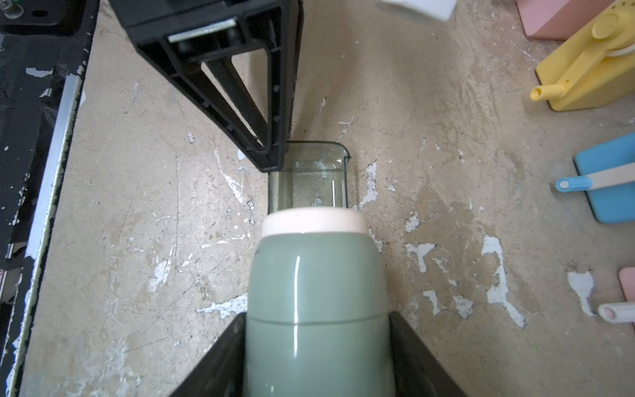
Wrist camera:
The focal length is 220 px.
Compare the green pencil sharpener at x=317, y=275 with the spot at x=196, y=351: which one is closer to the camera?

The green pencil sharpener at x=317, y=275.

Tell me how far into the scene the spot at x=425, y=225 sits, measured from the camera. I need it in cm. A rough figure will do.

17 centimetres.

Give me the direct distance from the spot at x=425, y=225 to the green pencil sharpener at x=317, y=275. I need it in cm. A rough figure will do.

13 centimetres.

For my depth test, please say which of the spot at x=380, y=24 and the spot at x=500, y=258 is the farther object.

The spot at x=380, y=24.

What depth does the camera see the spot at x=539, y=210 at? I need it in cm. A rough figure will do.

18 centimetres.

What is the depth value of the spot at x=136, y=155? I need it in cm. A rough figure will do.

16 centimetres.

